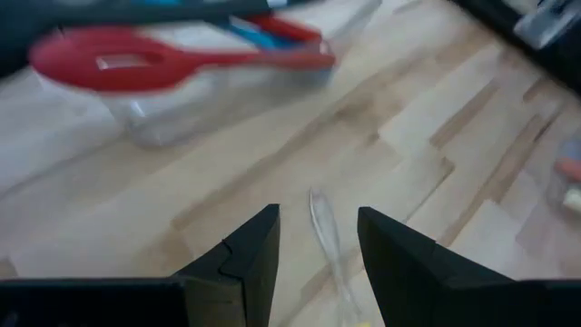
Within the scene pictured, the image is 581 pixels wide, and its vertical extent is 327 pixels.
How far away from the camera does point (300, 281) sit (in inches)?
10.36

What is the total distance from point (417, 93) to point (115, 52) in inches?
15.50

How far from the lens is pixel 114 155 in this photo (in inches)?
11.03

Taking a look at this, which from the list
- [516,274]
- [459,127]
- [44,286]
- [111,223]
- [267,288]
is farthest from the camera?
[459,127]

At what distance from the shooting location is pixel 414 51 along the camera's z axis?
489 mm

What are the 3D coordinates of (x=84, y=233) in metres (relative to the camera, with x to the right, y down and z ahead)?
(-0.173, 0.055, 0.241)

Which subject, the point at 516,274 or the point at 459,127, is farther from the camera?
the point at 459,127

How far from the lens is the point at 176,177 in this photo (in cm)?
28.4

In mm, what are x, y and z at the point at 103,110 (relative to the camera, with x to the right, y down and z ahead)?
(-196, -59, 301)

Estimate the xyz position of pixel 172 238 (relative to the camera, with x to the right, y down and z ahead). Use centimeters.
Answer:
(-10.5, 6.2, 25.6)

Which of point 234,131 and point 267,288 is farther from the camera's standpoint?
point 234,131

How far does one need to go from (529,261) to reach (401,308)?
35.4cm

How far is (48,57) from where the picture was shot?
0.519ft

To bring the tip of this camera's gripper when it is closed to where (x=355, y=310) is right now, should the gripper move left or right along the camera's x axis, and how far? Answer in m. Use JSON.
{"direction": "right", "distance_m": 0.046}

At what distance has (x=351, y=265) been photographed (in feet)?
0.92

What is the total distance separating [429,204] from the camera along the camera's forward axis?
0.34 meters

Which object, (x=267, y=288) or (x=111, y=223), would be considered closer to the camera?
(x=267, y=288)

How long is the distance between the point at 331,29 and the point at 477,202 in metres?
0.33

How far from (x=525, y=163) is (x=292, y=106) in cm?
33.7

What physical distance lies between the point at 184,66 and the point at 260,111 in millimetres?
148

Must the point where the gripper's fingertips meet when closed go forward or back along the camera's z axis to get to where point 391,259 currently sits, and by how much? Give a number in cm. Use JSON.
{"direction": "back", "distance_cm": 3.0}

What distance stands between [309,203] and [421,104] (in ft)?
0.81

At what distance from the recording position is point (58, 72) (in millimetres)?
160

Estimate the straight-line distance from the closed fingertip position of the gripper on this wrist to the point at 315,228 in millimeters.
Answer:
188

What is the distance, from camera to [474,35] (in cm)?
55.1

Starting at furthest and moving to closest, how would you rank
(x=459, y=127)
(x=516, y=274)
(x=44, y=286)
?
(x=459, y=127)
(x=516, y=274)
(x=44, y=286)

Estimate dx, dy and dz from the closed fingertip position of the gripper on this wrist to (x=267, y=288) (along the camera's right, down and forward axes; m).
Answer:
(-0.017, 0.015, -0.028)
